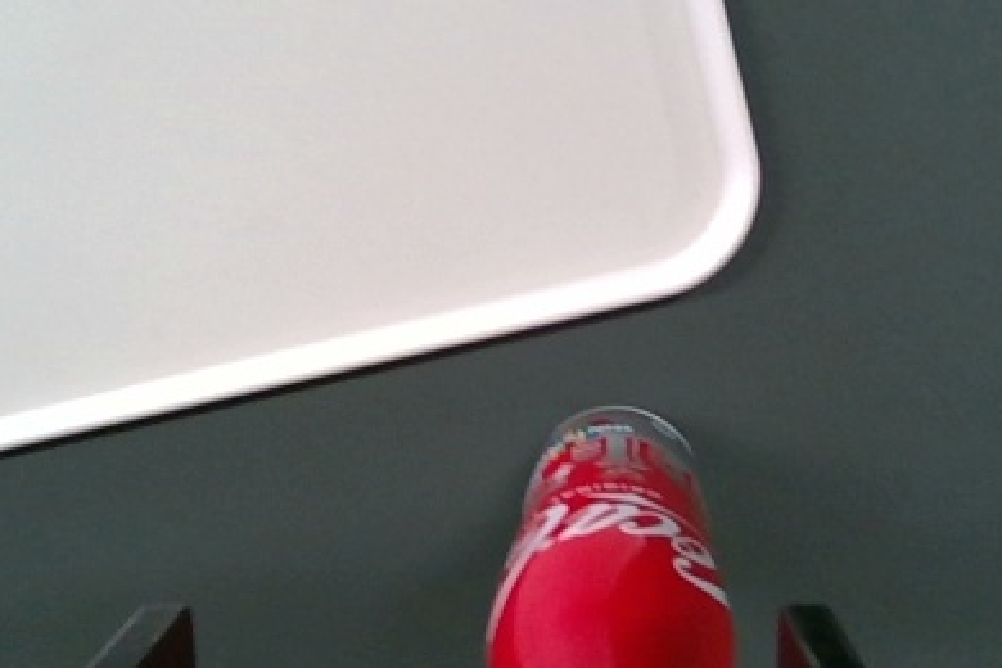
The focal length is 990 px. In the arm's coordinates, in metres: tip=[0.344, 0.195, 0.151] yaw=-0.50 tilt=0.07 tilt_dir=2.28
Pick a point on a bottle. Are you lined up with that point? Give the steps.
Bottle: at (610, 630)
Spot straight below the gripper: (545, 399)
Error right in the picture ≈ 0.021 m
Error up in the picture ≈ -0.010 m
Picture right, in the arm's axes = (cos(yaw), sin(yaw)) = (cos(-0.50), sin(-0.50)) = (0.878, -0.479)
Picture up, in the arm's axes = (-sin(yaw), cos(yaw)) = (0.479, 0.878)
Move = error right × picture right + error up × picture up = 0.021 × (0.878, -0.479) + (-0.010) × (0.479, 0.878) = (0.014, -0.019) m
New position = tip + move = (0.344, 0.195) + (0.014, -0.019) = (0.358, 0.176) m
Distance to move = √(0.014² + (-0.019)²) = 0.024 m
Lined up (within 0.02 m)? 0.024 ≥ 0.02, so no
